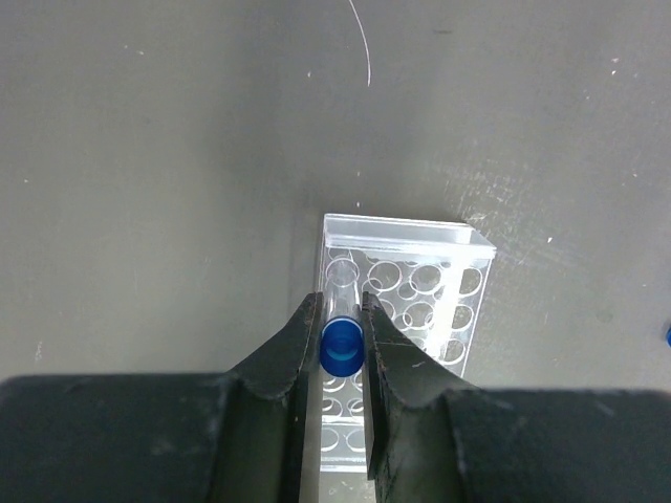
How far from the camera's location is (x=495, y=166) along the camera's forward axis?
0.202 m

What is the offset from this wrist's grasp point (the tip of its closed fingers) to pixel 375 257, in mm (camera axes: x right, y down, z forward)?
(14, -17, 32)

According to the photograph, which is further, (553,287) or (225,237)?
(553,287)

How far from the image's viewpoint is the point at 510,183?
20.6 centimetres

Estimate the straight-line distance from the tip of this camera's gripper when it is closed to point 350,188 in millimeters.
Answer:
73

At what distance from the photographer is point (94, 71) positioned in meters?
0.177

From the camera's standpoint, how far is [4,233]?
0.653 ft

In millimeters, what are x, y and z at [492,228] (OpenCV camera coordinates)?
(79, -12, 214)

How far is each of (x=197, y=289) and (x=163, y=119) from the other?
8.6 centimetres

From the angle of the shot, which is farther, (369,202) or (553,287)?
(553,287)

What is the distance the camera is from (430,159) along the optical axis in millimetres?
199

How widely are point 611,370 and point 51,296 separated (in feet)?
1.066

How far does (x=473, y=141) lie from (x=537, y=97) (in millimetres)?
35

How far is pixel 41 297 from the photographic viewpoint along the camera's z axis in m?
0.212

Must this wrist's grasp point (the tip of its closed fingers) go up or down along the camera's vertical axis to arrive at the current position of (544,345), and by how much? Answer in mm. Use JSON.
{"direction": "down", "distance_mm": 36}

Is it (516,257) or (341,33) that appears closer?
(341,33)

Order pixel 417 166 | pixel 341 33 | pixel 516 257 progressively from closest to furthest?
pixel 341 33
pixel 417 166
pixel 516 257

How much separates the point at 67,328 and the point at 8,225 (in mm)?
60

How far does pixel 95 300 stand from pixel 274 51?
0.155 m

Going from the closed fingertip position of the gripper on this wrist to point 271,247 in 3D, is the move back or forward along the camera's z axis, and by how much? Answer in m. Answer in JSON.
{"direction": "forward", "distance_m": 0.061}

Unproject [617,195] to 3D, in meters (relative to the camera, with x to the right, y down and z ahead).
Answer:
(0.144, -0.030, 0.211)

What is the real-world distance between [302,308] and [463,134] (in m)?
0.124

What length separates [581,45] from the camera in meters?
0.185

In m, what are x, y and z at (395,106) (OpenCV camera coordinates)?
(0.025, -0.068, 0.190)

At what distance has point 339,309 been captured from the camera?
0.139m

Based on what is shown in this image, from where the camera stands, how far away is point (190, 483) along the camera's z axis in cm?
3.1

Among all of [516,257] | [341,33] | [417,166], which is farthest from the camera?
[516,257]
